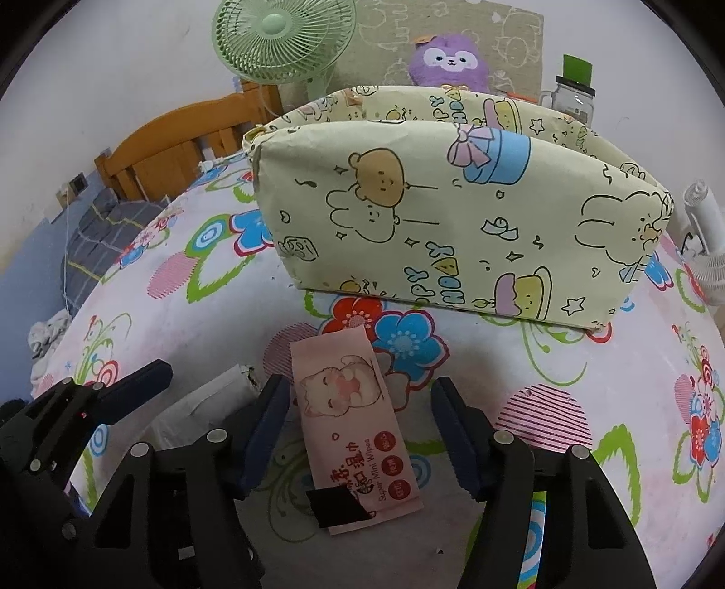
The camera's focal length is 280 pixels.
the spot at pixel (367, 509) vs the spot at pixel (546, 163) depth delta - 2.2 cm
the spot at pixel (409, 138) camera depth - 7.8 cm
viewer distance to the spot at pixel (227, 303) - 17.3 cm
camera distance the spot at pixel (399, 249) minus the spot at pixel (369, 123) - 4.0 cm
